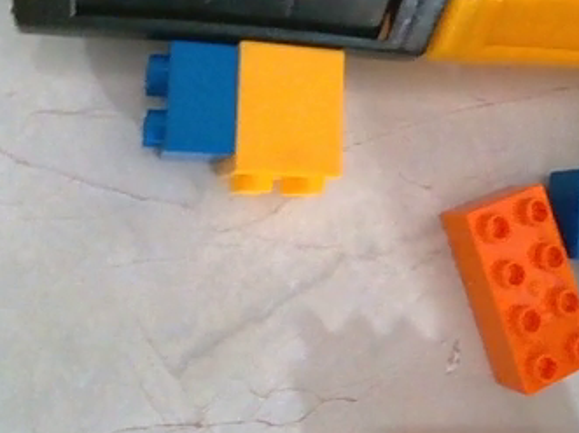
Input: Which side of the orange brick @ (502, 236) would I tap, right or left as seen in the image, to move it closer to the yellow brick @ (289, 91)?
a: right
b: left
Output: a: right
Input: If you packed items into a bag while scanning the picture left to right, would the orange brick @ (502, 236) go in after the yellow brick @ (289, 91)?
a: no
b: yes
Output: b: yes
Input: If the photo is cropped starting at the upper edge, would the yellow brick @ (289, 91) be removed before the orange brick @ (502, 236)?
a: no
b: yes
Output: b: yes
